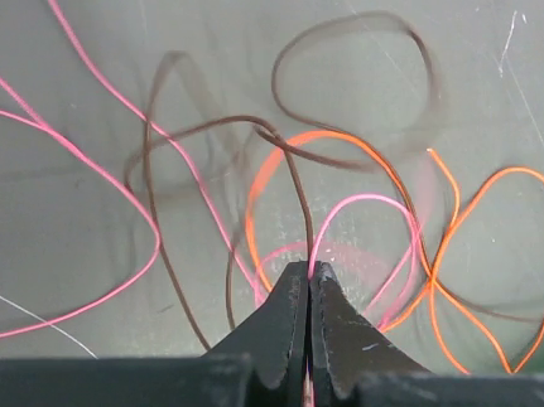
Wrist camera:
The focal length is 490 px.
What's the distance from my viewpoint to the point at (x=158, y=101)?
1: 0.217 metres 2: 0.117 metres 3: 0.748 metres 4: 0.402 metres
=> 1
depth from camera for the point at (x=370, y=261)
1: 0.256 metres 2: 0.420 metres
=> 1
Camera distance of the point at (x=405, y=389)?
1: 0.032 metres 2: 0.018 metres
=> 1
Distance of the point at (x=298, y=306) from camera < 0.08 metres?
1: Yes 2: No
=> 2
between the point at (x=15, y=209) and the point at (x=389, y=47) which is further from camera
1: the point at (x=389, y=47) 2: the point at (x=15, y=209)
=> 1
